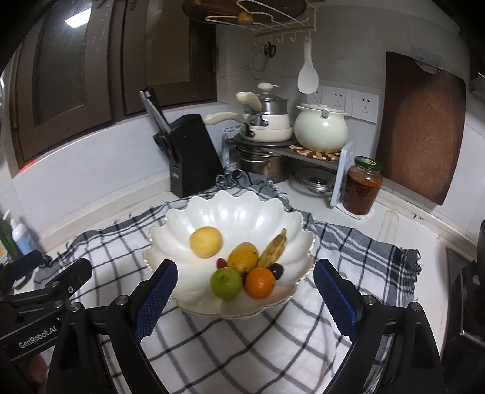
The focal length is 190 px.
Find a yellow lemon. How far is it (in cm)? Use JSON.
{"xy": [206, 241], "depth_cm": 31.5}
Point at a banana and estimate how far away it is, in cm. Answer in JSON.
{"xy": [274, 248], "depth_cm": 31.6}
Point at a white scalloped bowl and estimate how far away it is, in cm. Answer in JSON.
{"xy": [242, 208], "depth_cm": 41.0}
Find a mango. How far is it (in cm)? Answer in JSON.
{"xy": [243, 257], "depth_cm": 29.4}
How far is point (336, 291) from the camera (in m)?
0.076
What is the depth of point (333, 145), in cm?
44.9
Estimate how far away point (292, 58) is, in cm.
49.0
